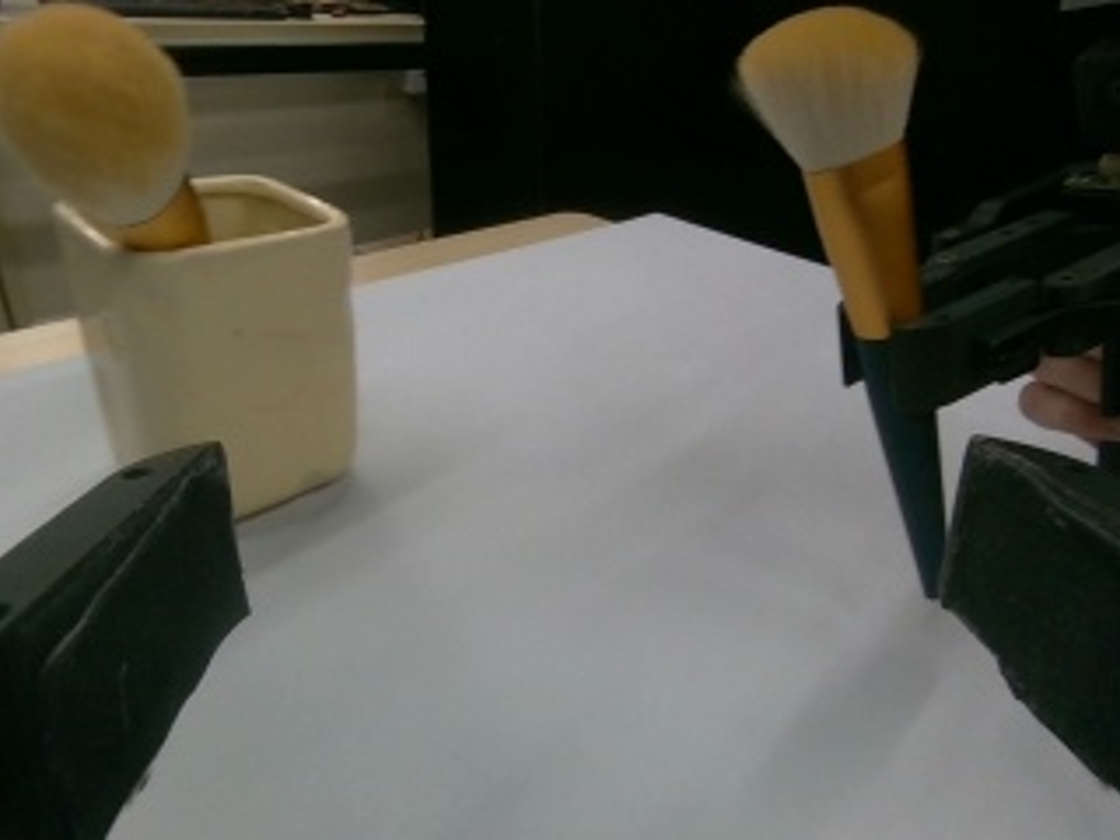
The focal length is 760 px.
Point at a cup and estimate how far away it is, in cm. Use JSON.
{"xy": [218, 323], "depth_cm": 24.2}
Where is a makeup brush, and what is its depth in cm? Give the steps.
Location: (78, 78)
Opposite edges: (51, 186), (172, 65)
Size in the image = √((172 − 51)² + (186 − 65)²) = 171 px
Real size ≈ 4.3 cm
Depth = focal length × real size / size in the image = 760 × 4.3 / 171 = 19.1 cm
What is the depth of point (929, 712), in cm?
23.5
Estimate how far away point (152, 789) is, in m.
0.196
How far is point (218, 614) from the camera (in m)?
0.086
